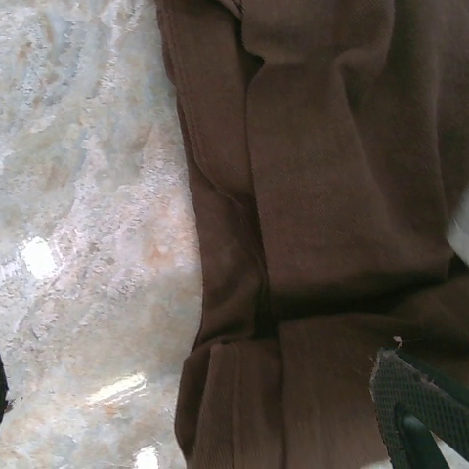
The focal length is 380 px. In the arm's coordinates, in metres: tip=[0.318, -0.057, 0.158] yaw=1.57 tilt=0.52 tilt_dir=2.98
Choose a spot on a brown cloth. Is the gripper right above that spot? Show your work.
Brown cloth: at (338, 117)
Spot straight below the gripper: (166, 301)
Gap right in the picture: about 0.102 m
Gap up in the picture: about 0.110 m
Picture right, in the arm's axes = (cos(yaw), sin(yaw)) = (cos(1.57), sin(1.57)) = (0.001, 1.000)
Picture up, in the arm's axes = (-sin(yaw), cos(yaw)) = (-1.000, 0.001)
Move = gap right * picture right + gap up * picture up = 0.102 * (0.001, 1.000) + 0.110 * (-1.000, 0.001) = (-0.110, 0.102) m
Goal = tip + move = (0.318, -0.057) + (-0.110, 0.102) = (0.208, 0.045) m
Length of the move = sqrt((-0.110)^2 + 0.102^2) = 0.150 m
Lined up (within 0.02 m)? 0.150 >= 0.02, so no
